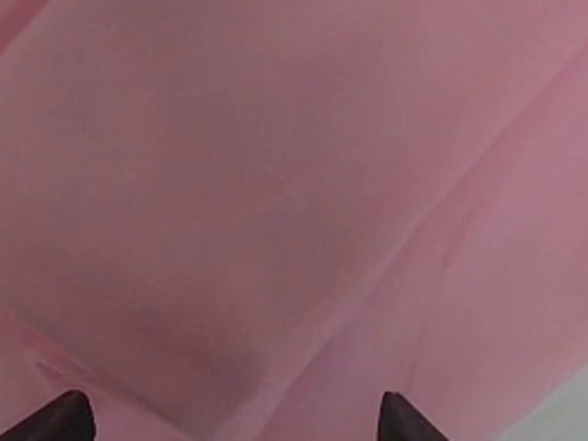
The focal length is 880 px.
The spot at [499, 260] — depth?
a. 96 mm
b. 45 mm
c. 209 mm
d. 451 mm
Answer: c
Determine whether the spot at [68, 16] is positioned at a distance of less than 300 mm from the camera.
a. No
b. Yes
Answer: b
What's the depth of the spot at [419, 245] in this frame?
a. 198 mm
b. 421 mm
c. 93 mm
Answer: a
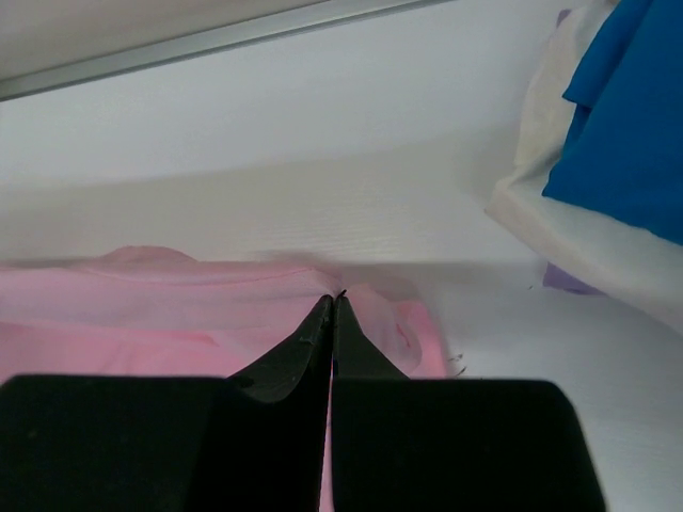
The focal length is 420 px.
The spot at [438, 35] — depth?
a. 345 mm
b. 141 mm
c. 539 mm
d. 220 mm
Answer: a
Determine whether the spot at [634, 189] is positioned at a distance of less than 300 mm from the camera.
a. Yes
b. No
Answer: a
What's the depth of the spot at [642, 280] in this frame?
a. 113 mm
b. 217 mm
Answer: b
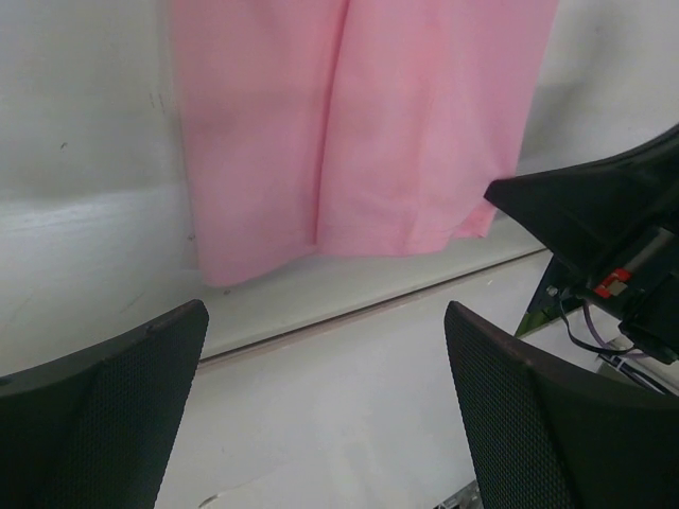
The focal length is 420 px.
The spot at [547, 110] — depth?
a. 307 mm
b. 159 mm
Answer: a
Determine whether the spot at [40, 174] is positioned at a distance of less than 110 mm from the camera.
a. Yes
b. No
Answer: b
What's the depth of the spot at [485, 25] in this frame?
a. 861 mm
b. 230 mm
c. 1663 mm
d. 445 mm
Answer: b
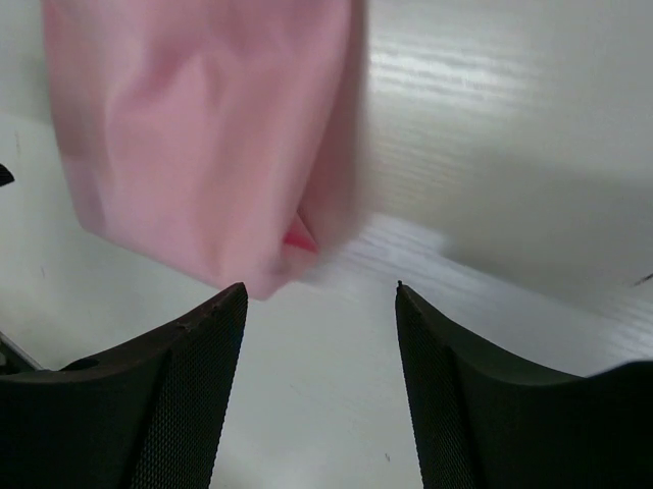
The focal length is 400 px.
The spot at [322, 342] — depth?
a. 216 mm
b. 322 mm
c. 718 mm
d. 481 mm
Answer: a
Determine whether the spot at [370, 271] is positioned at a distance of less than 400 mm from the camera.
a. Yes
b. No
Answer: a
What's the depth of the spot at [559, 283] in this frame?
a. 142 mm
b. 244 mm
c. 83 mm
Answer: a
